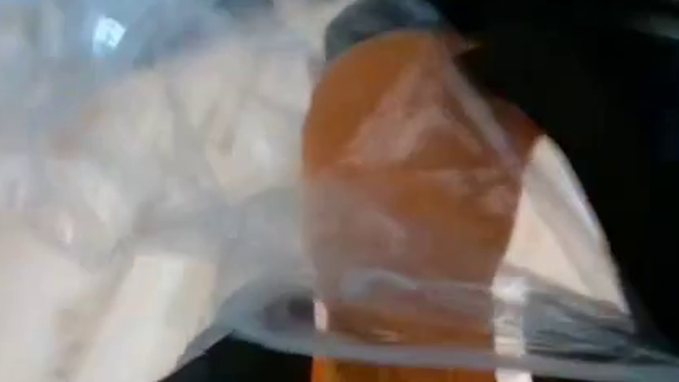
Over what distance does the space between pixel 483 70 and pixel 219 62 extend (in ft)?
1.35

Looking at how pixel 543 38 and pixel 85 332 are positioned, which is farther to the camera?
pixel 85 332

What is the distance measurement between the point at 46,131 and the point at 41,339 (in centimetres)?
15.5

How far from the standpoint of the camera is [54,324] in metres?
0.38

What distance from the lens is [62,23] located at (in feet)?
1.39

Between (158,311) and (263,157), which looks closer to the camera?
(158,311)

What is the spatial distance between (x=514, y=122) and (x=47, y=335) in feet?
1.30

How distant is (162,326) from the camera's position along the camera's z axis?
39.6 cm

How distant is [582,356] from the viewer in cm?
7.7

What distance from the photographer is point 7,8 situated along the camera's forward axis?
0.43m

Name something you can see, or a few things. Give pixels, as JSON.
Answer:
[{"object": "clear plastic wrapper", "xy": [172, 170]}, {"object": "orange bandage", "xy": [405, 219]}]

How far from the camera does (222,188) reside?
426mm

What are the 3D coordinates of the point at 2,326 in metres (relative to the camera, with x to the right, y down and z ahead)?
(-0.236, 0.095, 0.376)

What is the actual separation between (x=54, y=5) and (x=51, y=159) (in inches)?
4.81

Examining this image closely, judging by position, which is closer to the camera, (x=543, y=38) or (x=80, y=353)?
(x=543, y=38)

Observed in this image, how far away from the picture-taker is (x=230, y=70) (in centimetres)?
46.2

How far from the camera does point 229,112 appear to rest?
1.471ft

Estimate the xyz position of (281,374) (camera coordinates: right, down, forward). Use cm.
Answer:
(-0.9, 2.9, 8.1)
